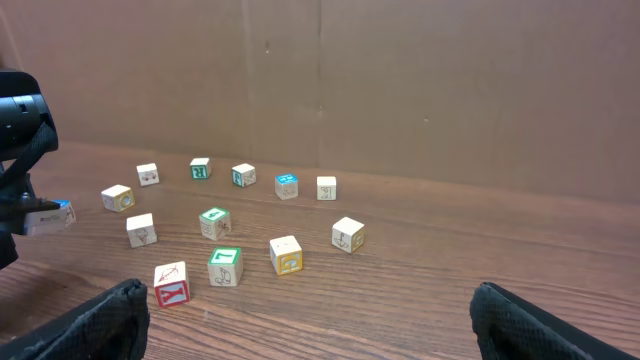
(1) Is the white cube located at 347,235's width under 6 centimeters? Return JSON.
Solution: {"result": true}
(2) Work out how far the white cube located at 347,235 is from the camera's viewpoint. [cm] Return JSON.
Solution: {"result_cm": 40.0}
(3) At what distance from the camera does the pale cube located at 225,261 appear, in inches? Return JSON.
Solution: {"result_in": 13.5}
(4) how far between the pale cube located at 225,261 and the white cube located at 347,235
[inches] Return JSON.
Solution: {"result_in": 5.8}
